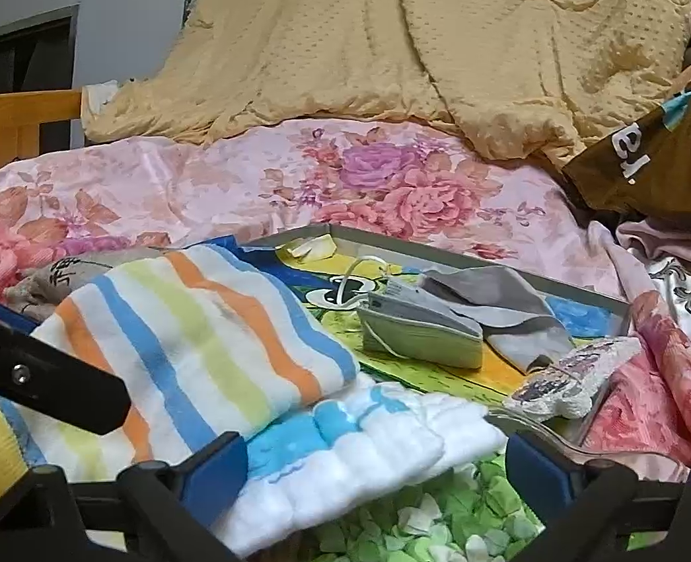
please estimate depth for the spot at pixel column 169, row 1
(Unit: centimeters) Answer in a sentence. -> From the lens, the spot at pixel column 169, row 1 is about 129.3 cm away.
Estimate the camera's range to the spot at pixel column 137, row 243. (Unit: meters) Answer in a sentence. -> The spot at pixel column 137, row 243 sits 0.471 m from the camera.
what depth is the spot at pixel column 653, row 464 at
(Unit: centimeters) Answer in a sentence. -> The z-distance from the camera to the spot at pixel column 653, row 464 is 16.4 cm.
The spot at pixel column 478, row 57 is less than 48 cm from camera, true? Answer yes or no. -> no
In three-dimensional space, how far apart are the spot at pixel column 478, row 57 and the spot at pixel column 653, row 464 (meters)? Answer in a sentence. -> As the crow flies, the spot at pixel column 478, row 57 to the spot at pixel column 653, row 464 is 0.897 m.
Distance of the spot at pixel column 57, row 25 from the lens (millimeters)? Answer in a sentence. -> In camera coordinates, the spot at pixel column 57, row 25 has a depth of 1408 mm.
